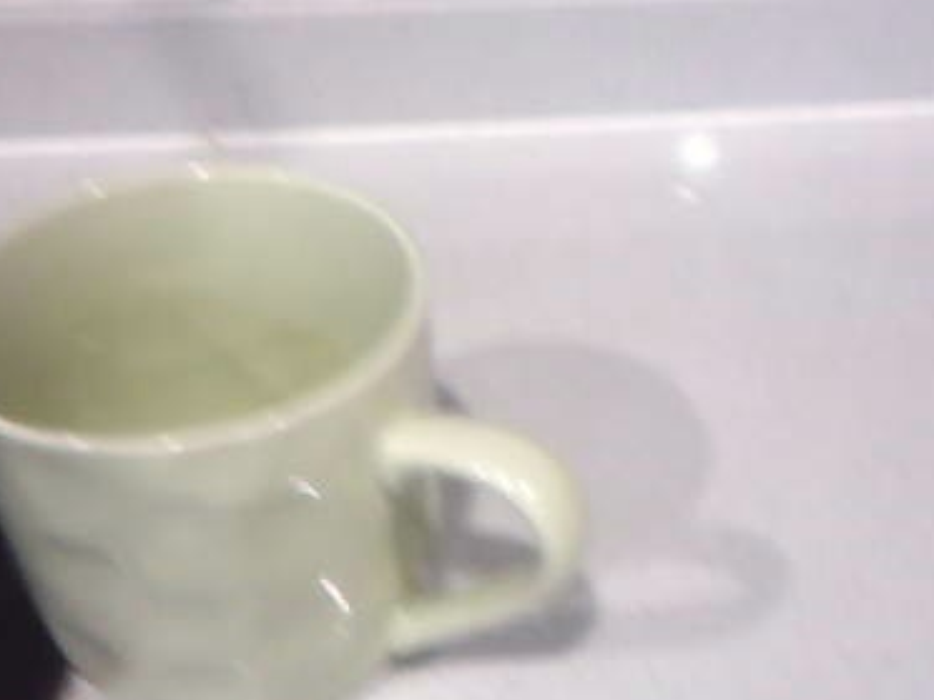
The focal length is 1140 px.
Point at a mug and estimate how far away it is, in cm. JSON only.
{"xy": [194, 450], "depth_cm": 18.0}
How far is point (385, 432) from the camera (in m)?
0.201
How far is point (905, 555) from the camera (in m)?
0.280
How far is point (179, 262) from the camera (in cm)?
25.1
